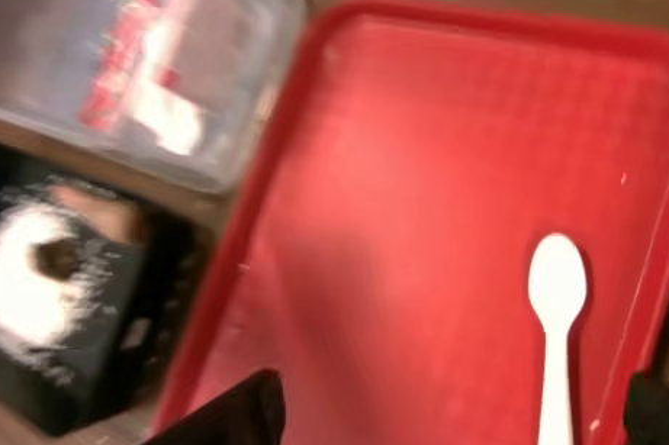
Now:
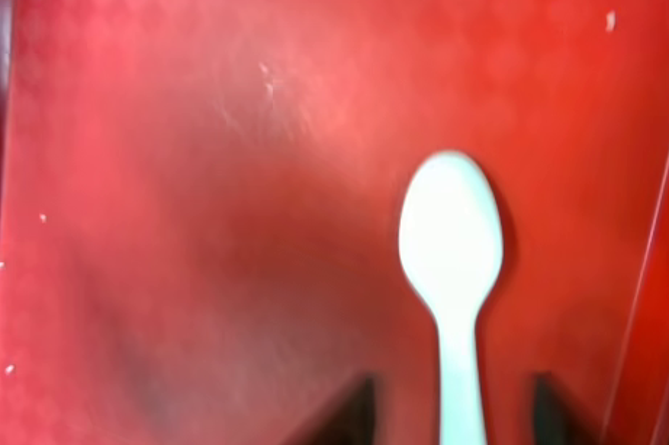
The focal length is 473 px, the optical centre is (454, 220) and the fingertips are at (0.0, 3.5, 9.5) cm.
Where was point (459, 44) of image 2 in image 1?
[550, 180]
